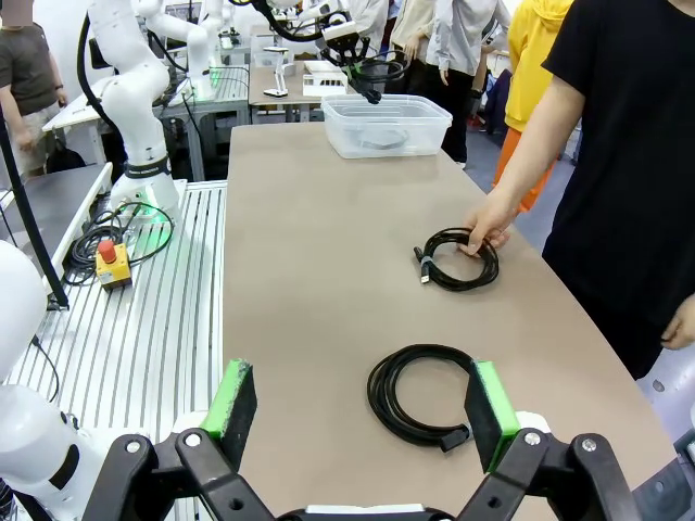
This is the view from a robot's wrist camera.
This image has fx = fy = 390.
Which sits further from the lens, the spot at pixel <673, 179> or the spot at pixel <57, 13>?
spot at pixel <57, 13>

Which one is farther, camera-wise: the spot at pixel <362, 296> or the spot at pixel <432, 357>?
spot at pixel <362, 296>

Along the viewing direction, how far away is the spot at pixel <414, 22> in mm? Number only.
1815

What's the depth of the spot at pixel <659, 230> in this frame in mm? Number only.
500

